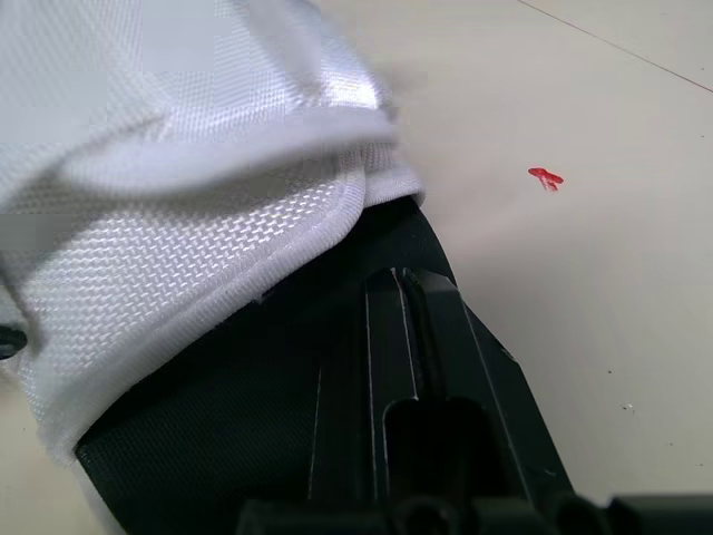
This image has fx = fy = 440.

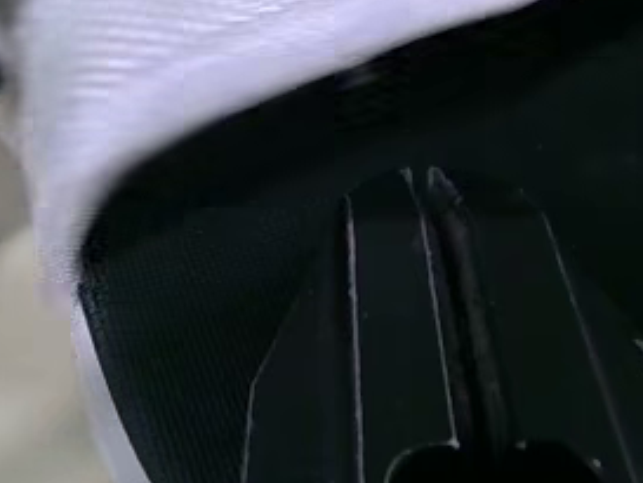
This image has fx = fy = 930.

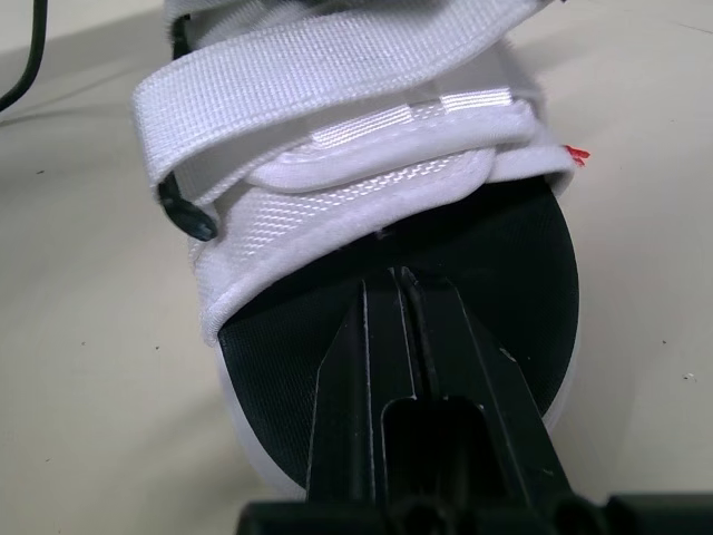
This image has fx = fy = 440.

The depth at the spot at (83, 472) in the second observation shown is 10cm.
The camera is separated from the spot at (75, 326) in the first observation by 7cm.
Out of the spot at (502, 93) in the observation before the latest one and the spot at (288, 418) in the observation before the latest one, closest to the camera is the spot at (288, 418) in the observation before the latest one.
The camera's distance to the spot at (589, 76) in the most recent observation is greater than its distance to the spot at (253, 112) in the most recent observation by 9cm.
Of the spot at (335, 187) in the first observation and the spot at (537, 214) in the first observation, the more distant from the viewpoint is the spot at (537, 214) in the first observation.
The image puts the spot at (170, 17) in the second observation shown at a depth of 9cm.
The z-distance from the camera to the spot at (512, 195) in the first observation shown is 15cm.
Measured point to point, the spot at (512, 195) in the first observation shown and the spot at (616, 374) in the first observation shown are 6cm apart.
